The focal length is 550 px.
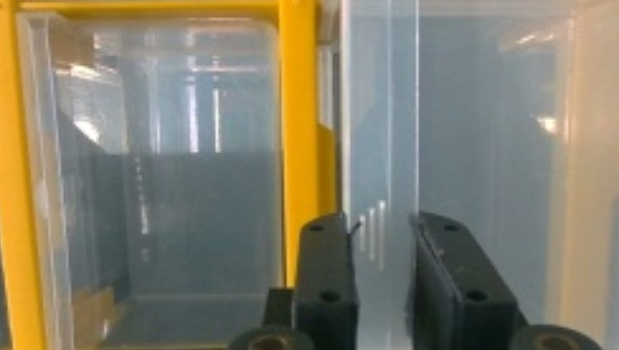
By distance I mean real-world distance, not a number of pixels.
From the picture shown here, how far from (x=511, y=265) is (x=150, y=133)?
0.133 meters

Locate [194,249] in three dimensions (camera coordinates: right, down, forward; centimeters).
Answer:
(-4.1, 2.7, 19.6)

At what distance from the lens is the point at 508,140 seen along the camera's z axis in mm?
183

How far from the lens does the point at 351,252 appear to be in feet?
0.295

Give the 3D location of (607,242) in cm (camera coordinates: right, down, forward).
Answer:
(10.0, 2.3, 17.9)

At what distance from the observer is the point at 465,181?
0.611 feet

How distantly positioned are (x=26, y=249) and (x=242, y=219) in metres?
0.071

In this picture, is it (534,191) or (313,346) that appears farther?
(534,191)

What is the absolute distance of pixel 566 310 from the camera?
0.189 metres

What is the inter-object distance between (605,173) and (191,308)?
0.149m

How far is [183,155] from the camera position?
7.65 inches

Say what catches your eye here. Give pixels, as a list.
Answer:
- clear drawer (506,171)

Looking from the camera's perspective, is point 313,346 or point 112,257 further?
point 112,257

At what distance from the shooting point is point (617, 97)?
0.171m

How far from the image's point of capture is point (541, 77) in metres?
0.179

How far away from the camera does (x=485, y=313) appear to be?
0.074 m

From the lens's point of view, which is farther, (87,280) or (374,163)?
(87,280)

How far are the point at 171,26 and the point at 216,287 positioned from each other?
9.1 cm
